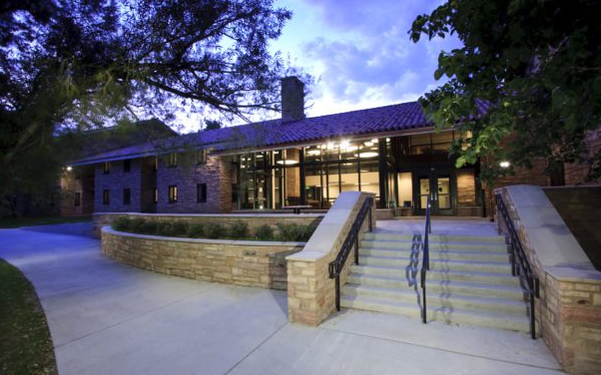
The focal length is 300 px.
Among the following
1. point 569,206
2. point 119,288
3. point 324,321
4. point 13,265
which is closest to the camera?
point 324,321

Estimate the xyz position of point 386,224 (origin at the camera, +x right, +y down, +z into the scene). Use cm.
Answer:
(281, 123, 967)

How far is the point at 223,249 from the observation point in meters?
7.17

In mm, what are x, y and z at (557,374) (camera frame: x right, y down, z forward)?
(2775, 2025, 3220)

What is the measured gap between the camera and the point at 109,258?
10.9 m

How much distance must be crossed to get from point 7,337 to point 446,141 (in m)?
17.0

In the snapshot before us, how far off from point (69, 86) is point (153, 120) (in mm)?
2641

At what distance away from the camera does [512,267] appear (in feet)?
16.9

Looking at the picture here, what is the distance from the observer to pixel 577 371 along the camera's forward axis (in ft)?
10.6

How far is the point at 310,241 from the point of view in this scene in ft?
18.0

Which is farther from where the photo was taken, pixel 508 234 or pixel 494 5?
pixel 508 234

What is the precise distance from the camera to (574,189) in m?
5.56

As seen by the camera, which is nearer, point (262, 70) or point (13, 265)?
point (262, 70)

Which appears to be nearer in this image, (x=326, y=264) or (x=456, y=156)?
(x=326, y=264)

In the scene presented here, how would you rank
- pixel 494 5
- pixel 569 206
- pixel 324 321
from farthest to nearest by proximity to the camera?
pixel 569 206
pixel 324 321
pixel 494 5

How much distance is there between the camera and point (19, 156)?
4943mm

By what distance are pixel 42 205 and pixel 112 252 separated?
13.3 ft

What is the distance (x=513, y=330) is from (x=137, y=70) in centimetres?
734

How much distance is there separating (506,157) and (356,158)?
29.6ft

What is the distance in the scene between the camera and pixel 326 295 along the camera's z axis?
4954 mm

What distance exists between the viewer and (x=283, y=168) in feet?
51.7

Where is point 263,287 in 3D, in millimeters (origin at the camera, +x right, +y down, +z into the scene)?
(-849, 2263, 6652)

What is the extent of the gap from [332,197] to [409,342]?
34.7ft
